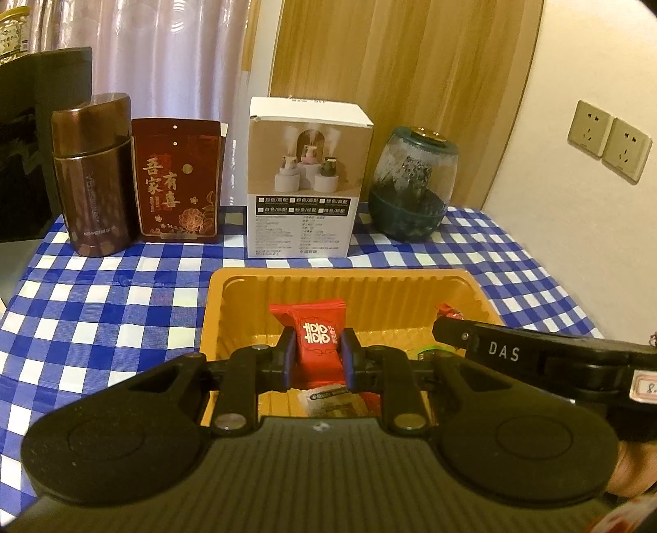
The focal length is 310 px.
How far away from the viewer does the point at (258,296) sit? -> I'd say 11.0 inches.
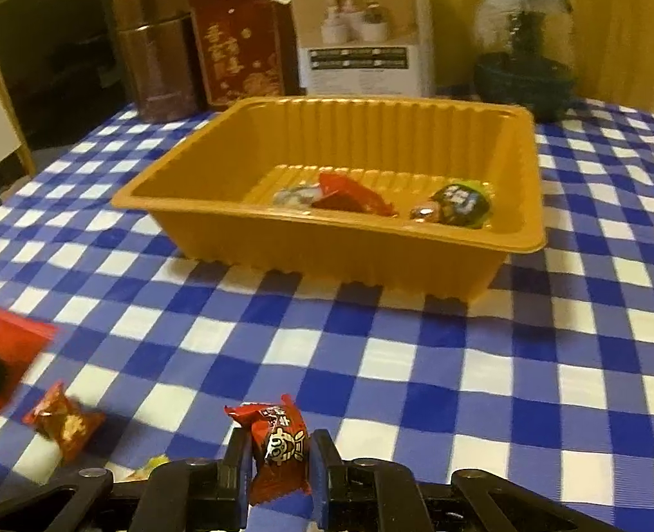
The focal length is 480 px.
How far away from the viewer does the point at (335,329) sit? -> I'd say 11.0 inches.
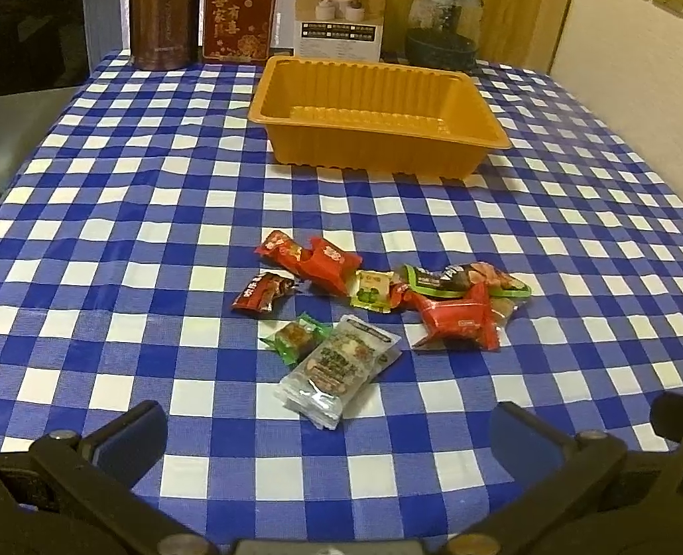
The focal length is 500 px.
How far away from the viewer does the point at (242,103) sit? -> I'd say 24.9 inches.
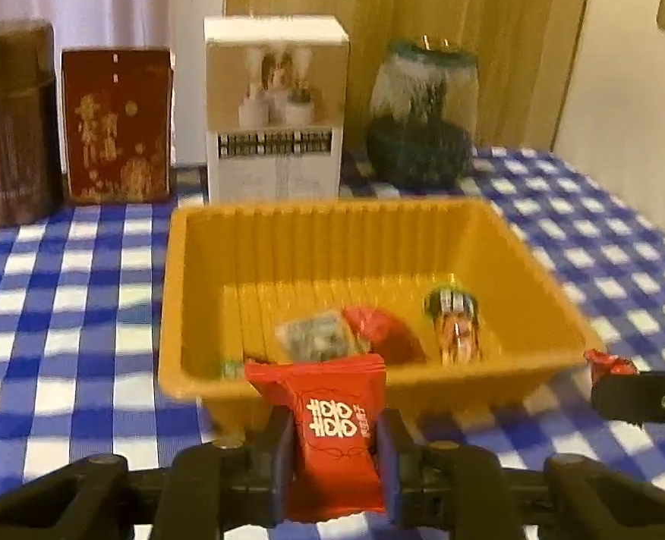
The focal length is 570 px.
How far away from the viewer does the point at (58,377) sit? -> I'd say 14.0 inches.
